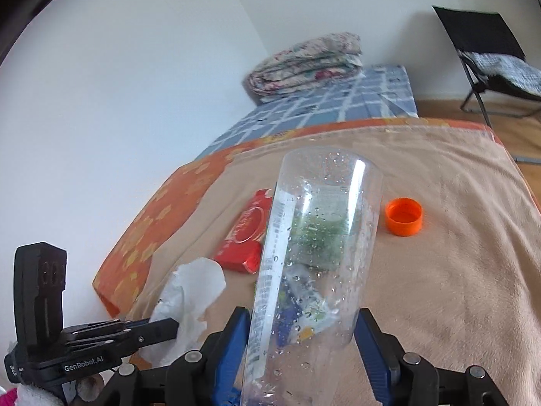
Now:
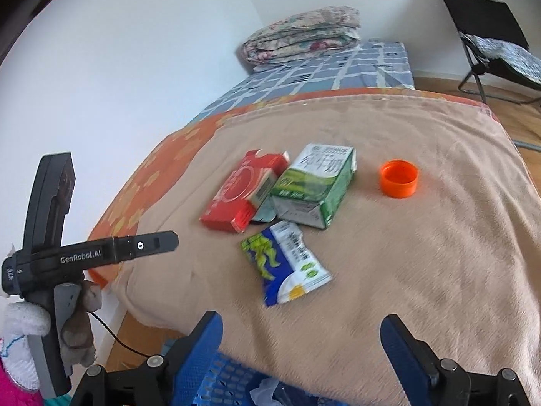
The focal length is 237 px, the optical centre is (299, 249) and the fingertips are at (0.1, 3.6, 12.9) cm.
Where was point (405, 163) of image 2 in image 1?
[409, 201]
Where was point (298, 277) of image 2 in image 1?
[308, 319]
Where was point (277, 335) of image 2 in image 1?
[287, 374]
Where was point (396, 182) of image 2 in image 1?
[401, 222]
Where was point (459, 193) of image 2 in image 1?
[463, 227]
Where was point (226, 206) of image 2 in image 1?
[238, 247]
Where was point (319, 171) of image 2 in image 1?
[327, 214]
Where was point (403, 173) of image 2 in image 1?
[408, 212]
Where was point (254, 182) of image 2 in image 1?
[264, 223]
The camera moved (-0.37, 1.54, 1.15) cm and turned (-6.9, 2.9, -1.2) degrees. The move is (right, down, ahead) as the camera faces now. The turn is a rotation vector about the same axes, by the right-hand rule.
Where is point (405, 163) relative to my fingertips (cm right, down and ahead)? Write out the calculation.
Same point in image 1: (409, 201)
Lens distortion: too large to triangulate
Depth by eye ≈ 25.5 cm
Right of the camera ≈ 12.9 cm
Down from the camera ≈ -10.5 cm
From the fingertips = (right, down, depth) − fingertips = (12.9, -10.5, 25.5) − (0.1, 3.6, 12.9) = (12.8, -14.1, 12.6) cm
Would the fingertips close on that exact spot? no
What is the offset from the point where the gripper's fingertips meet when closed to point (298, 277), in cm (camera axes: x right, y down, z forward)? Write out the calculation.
Same point in image 1: (308, 319)
Lens distortion: too large to triangulate
Depth by eye ≈ 22.2 cm
Right of the camera = (x − centre x) × depth ÷ focal length = (298 − 299) × 22.2 ÷ 237 = -0.1 cm
Down from the camera = (y − centre y) × depth ÷ focal length = (277 − 249) × 22.2 ÷ 237 = 2.6 cm
From the fingertips = (right, down, depth) − fingertips = (-0.1, 2.6, 22.2) − (0.1, 3.6, 12.9) = (-0.2, -1.0, 9.3) cm
Would the fingertips close on that exact spot? no
